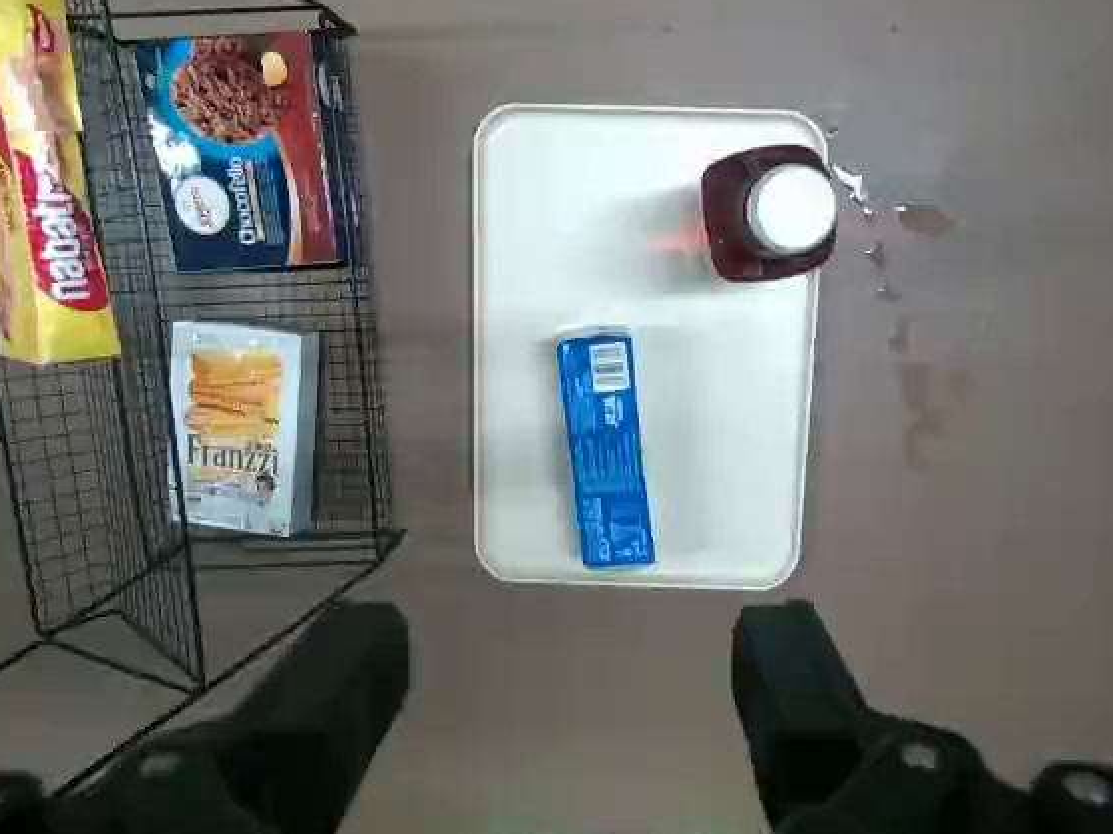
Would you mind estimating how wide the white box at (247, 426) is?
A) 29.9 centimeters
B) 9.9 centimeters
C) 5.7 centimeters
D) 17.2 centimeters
B)
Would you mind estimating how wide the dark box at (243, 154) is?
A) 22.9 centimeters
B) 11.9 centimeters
B)
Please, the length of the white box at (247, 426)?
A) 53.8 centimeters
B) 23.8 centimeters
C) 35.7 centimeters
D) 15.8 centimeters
D)
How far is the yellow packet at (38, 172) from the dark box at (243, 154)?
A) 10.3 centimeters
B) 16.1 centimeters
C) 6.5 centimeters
B)
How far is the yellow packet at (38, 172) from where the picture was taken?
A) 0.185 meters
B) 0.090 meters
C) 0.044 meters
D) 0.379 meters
D)
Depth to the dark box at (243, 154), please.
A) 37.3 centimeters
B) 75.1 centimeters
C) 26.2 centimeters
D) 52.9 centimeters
D)
